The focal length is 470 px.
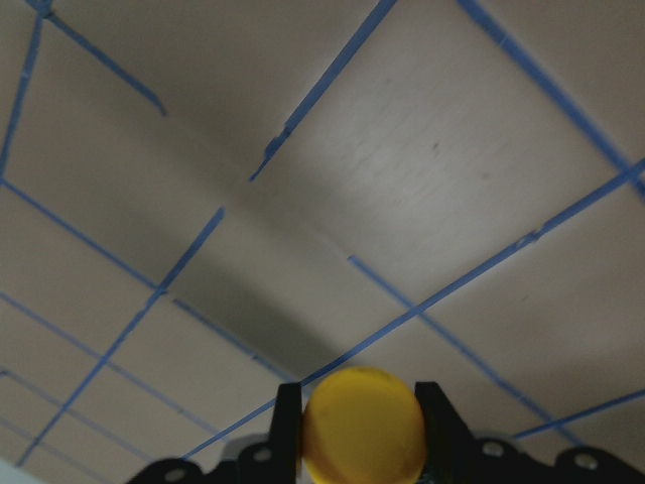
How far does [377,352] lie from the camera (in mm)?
594

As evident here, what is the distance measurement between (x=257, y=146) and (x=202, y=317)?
0.938ft

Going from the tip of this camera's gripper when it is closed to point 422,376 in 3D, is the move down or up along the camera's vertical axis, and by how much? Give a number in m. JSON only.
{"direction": "down", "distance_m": 0.115}

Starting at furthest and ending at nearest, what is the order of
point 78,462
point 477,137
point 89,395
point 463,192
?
point 78,462, point 89,395, point 463,192, point 477,137

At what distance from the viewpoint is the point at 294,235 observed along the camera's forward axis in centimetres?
51.4

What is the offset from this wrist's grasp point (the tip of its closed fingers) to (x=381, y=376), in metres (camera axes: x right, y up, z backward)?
(0.006, 0.016, 0.015)

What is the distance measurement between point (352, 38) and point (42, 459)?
122.1 centimetres

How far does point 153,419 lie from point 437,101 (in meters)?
0.757

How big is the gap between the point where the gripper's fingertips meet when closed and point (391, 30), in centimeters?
30.6

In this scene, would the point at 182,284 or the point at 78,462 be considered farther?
the point at 78,462

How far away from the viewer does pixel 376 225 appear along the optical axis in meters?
0.480

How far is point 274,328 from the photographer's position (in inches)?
24.29

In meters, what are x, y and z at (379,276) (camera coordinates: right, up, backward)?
(0.061, -0.038, -0.519)

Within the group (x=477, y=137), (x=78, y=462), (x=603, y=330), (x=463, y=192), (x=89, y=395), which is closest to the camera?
(x=477, y=137)

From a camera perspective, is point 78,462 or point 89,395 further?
point 78,462

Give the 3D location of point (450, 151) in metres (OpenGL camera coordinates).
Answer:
(0.111, 0.080, -0.414)

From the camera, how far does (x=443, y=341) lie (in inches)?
21.84

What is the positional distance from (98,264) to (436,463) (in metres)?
0.597

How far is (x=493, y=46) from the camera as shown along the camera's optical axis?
13.98 inches

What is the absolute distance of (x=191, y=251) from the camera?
56.9 centimetres

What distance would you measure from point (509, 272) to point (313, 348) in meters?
0.272

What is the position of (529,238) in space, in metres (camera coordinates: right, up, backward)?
(0.195, 0.003, -0.445)

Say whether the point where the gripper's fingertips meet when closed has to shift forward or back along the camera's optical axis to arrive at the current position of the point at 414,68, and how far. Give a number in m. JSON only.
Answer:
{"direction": "forward", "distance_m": 0.219}

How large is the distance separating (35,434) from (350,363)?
82.8cm

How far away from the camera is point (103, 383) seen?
817 mm

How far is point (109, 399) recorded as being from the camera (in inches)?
33.34

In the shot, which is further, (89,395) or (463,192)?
(89,395)
